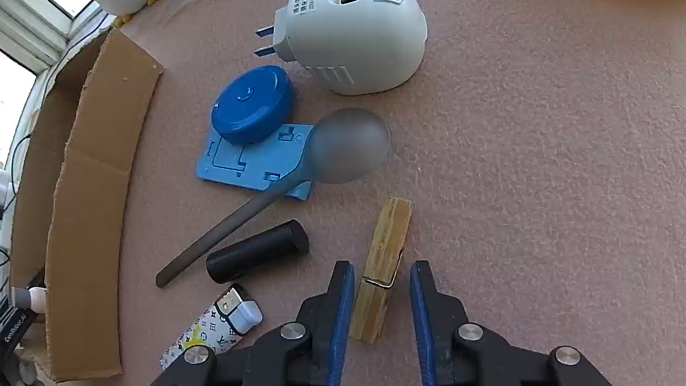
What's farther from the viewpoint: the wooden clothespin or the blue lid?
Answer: The blue lid.
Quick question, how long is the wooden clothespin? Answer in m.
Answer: 0.059 meters.
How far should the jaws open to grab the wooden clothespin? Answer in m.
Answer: 0.012 meters.
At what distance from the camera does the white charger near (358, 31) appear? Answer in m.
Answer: 0.121 meters.
